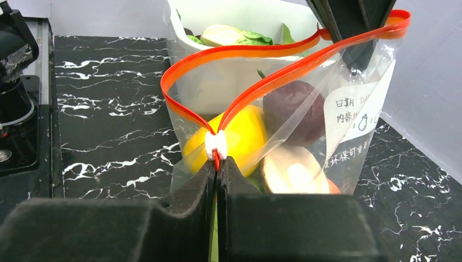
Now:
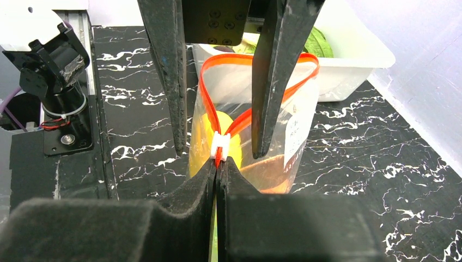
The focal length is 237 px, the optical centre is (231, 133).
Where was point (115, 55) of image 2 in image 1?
[78, 64]
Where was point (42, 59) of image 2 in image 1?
moved
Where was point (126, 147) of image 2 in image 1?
[85, 165]
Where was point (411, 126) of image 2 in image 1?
[403, 137]
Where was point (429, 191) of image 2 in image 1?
[439, 204]
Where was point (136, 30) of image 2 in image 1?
[106, 40]
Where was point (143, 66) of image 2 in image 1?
[112, 76]
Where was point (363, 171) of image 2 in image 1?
[367, 184]
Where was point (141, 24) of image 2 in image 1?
[113, 35]
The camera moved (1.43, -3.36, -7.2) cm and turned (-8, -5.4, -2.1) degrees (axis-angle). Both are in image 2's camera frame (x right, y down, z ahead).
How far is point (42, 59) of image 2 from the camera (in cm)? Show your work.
Match in image 1: it moved, so can't triangulate
Depth by eye ~ 30.0 cm
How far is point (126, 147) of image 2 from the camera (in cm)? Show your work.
Match in image 1: (85, 165)
Lens distortion: small
Corrected for the turn = (85, 165) rotated by (8, 5.4, 2.1) degrees = (115, 126)
Parallax in y = 126 - 147 = -21 px
Pixels from centre = 126 - 133 = -7 px
Depth = (focal length * move down - pixels from centre * move ahead) / parallax = (237 * (-3.36) - (-7) * (-7.2)) / (-21) = (-796.32 - 50.4) / (-21) = -846.72 / (-21) = 40.3 cm
